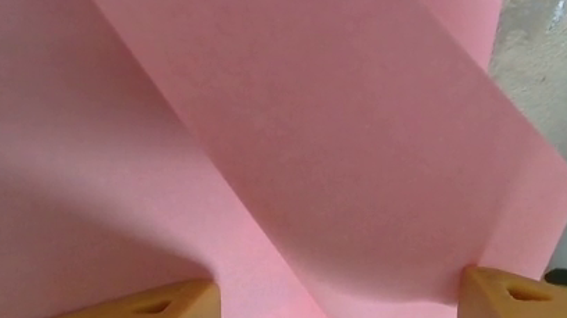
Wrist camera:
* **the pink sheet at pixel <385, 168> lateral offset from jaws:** Right: 8 millimeters
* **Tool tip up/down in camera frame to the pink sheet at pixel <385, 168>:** Up
